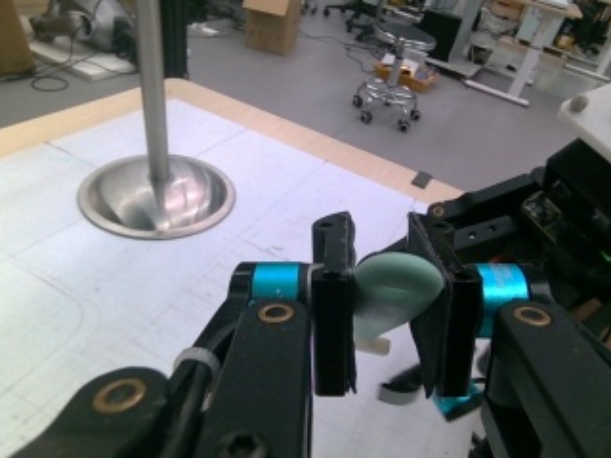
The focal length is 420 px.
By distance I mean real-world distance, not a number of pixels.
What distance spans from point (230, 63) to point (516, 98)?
2048 millimetres

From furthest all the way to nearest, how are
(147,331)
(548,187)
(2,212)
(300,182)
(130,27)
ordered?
(130,27) > (300,182) > (2,212) > (147,331) > (548,187)

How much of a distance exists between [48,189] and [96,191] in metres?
0.044

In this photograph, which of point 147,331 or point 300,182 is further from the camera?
point 300,182

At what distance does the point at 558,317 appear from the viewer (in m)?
0.064

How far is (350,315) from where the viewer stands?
8.1cm

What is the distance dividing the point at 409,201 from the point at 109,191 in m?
0.329

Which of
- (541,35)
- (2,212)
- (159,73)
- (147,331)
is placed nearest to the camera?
(147,331)

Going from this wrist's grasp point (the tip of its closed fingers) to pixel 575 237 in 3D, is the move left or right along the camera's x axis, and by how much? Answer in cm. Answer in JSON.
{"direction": "right", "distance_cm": 9.6}

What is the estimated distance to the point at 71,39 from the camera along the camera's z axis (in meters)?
2.220

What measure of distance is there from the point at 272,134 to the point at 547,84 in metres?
3.704

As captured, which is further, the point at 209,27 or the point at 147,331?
the point at 209,27

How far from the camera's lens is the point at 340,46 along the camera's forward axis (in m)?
3.235

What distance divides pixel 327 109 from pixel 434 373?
2.269m

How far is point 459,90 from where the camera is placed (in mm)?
2906

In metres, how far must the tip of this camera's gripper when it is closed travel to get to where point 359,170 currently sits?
0.467

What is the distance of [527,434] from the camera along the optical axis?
66 mm

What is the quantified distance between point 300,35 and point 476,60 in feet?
4.839

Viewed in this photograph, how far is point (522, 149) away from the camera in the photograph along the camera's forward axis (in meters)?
2.262

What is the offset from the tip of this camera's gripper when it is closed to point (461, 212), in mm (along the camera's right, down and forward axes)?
(54, -15, 78)

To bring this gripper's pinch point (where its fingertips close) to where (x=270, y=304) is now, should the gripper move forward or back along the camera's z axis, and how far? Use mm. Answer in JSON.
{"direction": "back", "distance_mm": 41}

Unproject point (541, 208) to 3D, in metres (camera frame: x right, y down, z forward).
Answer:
(0.106, -0.009, 0.177)

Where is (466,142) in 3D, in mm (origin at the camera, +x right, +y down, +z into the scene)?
(892, -480, 2216)

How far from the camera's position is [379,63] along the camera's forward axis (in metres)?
2.798

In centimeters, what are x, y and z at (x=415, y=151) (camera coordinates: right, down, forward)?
(54.6, -38.3, 201.5)

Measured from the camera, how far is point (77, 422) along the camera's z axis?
1.96 inches

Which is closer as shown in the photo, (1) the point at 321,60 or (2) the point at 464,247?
(2) the point at 464,247
